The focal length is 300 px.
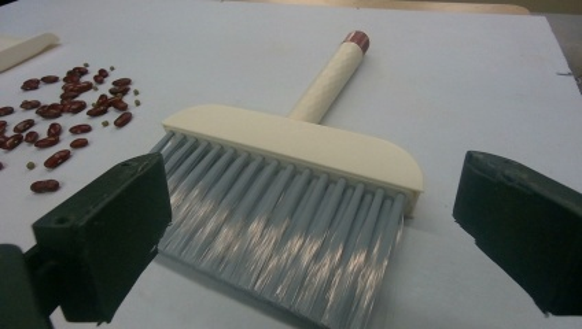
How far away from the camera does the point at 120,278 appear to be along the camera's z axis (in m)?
0.067

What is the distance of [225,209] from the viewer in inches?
5.95

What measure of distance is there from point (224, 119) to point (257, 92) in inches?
2.80

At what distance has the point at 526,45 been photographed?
268 mm

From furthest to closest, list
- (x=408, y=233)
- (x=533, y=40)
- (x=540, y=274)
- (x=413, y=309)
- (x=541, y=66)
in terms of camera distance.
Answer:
(x=533, y=40), (x=541, y=66), (x=408, y=233), (x=413, y=309), (x=540, y=274)

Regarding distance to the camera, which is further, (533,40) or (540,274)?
(533,40)

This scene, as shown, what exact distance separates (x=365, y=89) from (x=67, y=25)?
43.4 cm

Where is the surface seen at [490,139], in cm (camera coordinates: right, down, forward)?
(12.5, -1.6, 18.5)

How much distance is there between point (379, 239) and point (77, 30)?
46.9 centimetres

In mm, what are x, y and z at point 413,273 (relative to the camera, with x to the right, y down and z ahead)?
(53, 47, 129)

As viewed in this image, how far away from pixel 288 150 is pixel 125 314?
10.6cm

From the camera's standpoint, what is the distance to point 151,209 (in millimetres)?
80

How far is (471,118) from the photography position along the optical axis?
201 millimetres

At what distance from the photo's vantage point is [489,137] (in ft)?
0.609

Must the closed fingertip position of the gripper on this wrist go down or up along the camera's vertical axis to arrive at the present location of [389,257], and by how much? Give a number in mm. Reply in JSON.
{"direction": "down", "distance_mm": 33}

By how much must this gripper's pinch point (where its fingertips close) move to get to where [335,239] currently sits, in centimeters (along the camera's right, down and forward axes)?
(1.1, 2.7, 2.1)

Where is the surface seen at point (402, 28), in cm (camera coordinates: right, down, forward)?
(12.0, -14.6, 31.8)

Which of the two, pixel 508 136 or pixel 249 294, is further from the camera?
pixel 508 136

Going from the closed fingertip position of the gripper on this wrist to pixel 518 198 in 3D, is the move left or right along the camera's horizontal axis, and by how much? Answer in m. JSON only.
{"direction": "right", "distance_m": 0.045}

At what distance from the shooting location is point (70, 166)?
0.200m

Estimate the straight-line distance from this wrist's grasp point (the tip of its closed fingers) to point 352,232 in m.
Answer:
0.040

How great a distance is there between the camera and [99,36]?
374 millimetres

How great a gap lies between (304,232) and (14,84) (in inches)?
13.56

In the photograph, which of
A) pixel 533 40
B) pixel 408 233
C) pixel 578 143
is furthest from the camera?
pixel 533 40

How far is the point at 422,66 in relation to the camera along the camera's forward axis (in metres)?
0.257

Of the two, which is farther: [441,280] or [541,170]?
[541,170]

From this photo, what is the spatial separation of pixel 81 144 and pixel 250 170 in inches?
5.52
